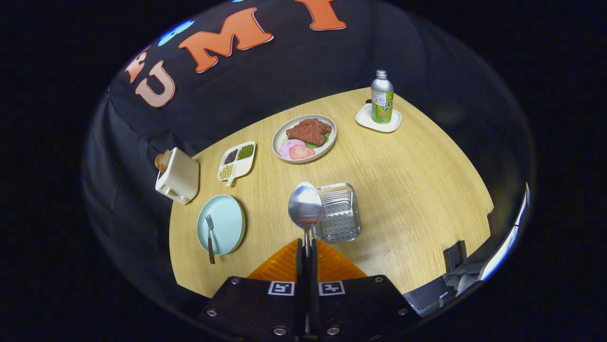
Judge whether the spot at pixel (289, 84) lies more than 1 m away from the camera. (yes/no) no
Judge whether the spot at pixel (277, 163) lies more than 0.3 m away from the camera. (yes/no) yes
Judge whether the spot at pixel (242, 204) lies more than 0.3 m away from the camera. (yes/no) yes
